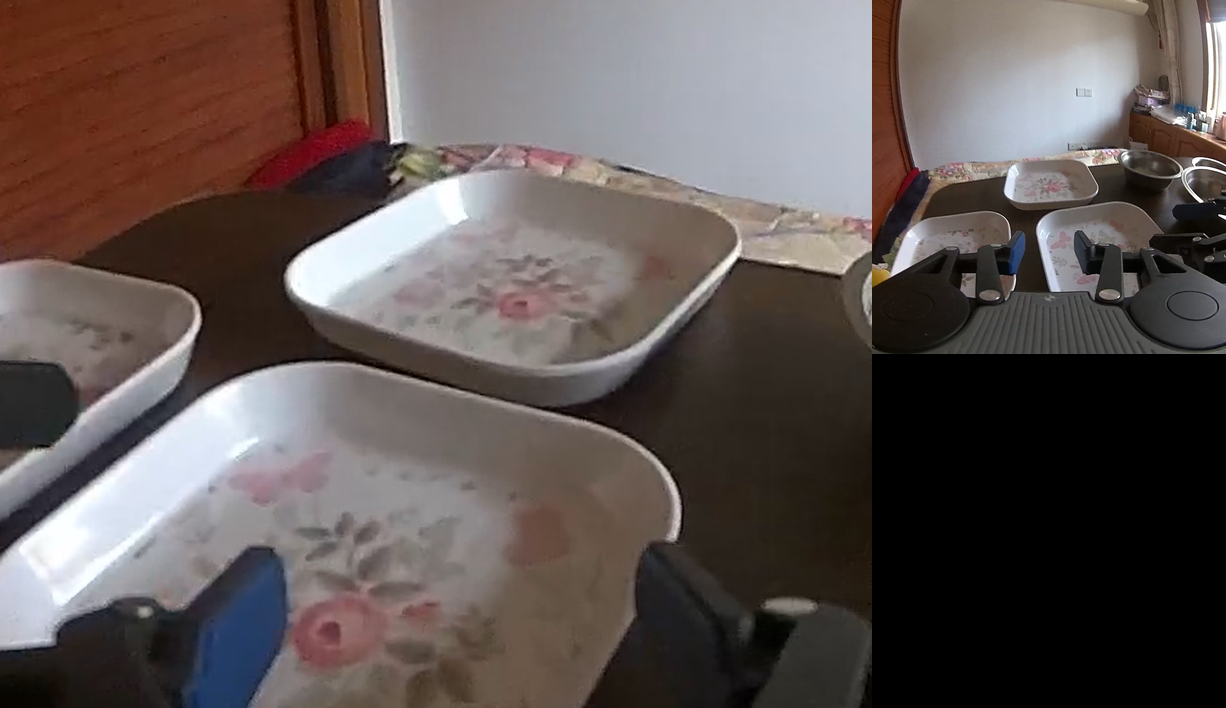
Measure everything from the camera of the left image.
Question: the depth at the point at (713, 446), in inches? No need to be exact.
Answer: 10 in.

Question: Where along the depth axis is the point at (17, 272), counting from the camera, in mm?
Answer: 372 mm.

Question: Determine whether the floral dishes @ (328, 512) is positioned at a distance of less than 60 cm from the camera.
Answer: Yes.

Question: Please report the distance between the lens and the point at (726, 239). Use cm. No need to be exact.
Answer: 34 cm.

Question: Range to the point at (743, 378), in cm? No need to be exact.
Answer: 30 cm.

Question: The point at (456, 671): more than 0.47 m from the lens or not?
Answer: No.

